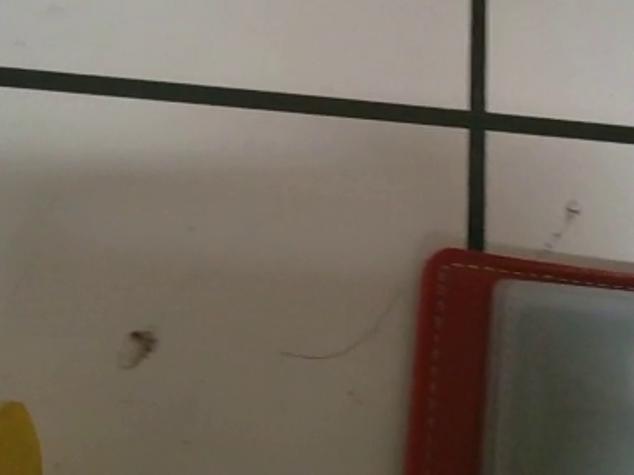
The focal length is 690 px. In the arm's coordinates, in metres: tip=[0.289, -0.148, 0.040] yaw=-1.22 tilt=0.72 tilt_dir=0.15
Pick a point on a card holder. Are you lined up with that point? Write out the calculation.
Card holder: pixel (612, 446)
Spot straight below the gripper: (341, 418)
Gap right in the picture ~ 0.052 m
Gap up in the picture ~ -0.005 m
Picture right, in the arm's axes = (cos(yaw), sin(yaw)) = (cos(-1.22), sin(-1.22)) = (0.344, -0.939)
Picture up, in the arm's axes = (-sin(yaw), cos(yaw)) = (0.939, 0.344)
Move = gap right * picture right + gap up * picture up = 0.052 * (0.344, -0.939) + (-0.005) * (0.939, 0.344) = (0.013, -0.051) m
Goal = tip + move = (0.289, -0.148) + (0.013, -0.051) = (0.302, -0.199) m
Length of the move = sqrt(0.013**2 + (-0.051)**2) = 0.053 m
Lined up (within 0.02 m)? 0.053 >= 0.02, so no
